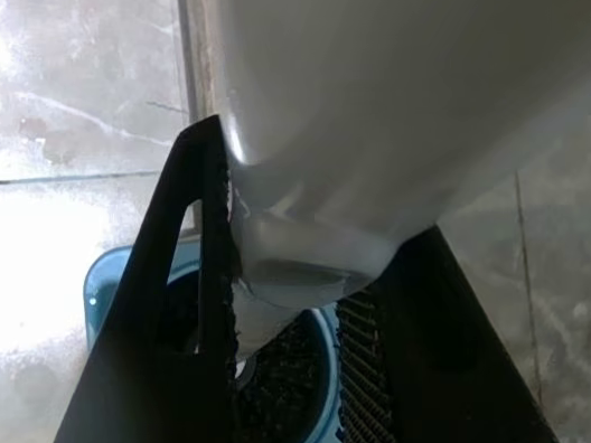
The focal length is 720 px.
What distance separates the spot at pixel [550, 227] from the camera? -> 47.8 centimeters
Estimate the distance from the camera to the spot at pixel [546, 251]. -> 47.6 centimeters
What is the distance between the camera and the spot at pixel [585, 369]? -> 47.6 centimeters
